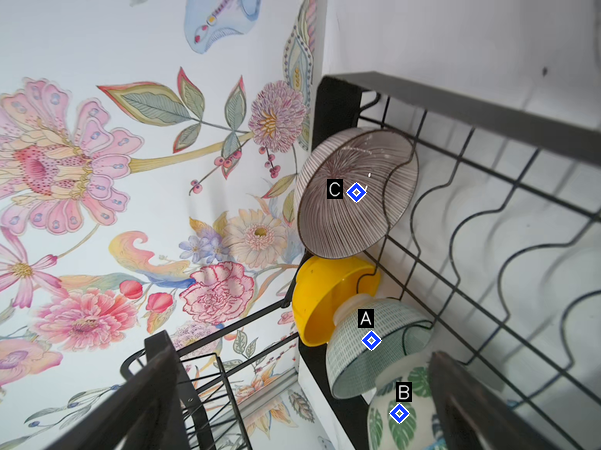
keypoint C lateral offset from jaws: Right by 5.8 centimetres.
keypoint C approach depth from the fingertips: 17.4 centimetres.
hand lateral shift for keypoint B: Right by 7.4 centimetres.
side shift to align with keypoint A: Right by 6.1 centimetres.
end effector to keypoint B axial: 4.5 centimetres.
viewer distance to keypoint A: 20.8 centimetres.
